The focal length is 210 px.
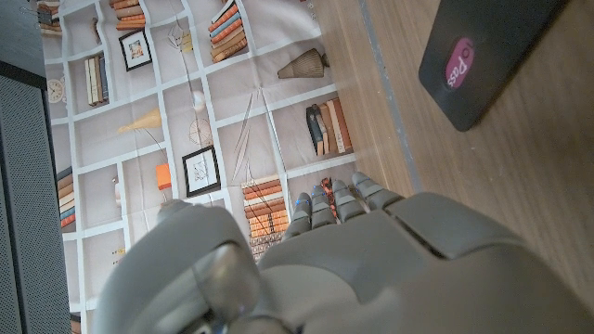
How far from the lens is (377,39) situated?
0.244 meters

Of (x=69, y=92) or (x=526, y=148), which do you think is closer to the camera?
(x=526, y=148)

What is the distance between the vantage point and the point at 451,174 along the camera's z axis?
174 mm

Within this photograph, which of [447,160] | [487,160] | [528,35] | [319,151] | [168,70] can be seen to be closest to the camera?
[528,35]

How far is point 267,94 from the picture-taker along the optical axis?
0.543 metres

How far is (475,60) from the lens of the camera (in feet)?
0.394

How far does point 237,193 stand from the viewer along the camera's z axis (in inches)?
20.66

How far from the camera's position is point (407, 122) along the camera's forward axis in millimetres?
222

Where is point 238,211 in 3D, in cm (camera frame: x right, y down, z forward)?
(-13.4, 9.1, 51.9)

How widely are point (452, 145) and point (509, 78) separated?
0.062 metres

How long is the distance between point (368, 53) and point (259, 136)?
324 mm

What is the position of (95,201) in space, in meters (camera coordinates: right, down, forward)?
(-0.557, 0.075, 0.583)

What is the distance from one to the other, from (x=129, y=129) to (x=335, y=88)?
1.928ft

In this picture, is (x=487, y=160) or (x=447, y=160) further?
(x=447, y=160)

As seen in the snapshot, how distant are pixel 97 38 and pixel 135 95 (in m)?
0.244

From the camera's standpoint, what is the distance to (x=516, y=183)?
11.9 cm

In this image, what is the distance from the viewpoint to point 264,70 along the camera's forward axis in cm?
55.1

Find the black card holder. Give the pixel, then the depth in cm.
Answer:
(479, 60), 11.8 cm
